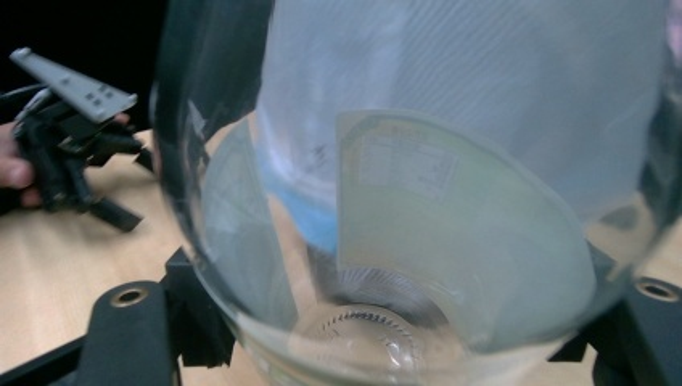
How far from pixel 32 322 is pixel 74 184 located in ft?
0.384

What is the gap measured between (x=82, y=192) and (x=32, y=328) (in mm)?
114

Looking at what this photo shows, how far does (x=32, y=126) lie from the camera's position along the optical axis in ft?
0.979

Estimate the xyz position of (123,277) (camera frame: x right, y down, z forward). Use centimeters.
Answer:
(-18.4, 7.2, 29.3)

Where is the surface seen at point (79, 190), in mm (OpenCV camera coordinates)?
(-231, -2, 308)

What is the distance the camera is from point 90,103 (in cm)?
30.2

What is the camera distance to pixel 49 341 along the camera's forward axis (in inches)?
9.62

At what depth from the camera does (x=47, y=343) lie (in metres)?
0.243

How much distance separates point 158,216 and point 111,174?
0.112 metres

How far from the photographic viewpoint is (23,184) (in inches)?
12.20

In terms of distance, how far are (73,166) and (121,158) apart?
14.3 centimetres

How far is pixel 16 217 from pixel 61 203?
0.091m

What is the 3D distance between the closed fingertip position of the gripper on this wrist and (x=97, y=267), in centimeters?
29.4

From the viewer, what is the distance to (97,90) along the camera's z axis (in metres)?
0.313

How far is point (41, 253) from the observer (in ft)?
1.012

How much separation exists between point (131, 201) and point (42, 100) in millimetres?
123

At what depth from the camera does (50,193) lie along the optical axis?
29.7 cm

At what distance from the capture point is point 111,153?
37.3 centimetres

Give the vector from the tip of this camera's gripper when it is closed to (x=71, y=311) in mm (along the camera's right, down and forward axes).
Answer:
(-214, 84, 152)

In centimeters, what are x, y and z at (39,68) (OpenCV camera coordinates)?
(-25.2, -10.4, 29.1)

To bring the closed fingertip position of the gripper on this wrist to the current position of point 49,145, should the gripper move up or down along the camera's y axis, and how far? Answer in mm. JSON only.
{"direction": "up", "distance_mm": 48}
